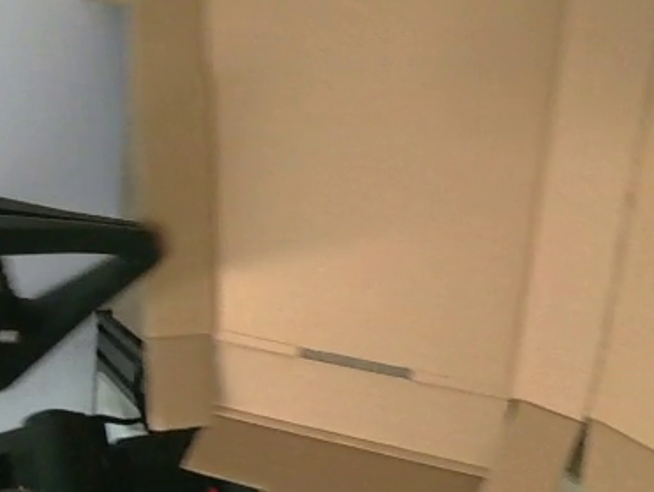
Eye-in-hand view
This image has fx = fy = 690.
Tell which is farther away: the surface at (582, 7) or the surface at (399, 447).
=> The surface at (399, 447).
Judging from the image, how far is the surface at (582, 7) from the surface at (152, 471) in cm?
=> 39.1 cm.
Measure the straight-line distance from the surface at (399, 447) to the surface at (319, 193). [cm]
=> 10.9 cm.
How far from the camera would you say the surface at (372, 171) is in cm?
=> 25.6 cm.
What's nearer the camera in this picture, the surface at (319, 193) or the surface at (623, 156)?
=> The surface at (623, 156).
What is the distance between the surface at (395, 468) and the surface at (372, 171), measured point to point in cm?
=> 12.0 cm.
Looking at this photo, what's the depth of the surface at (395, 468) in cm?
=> 27.6 cm.
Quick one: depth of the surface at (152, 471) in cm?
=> 46.6 cm.
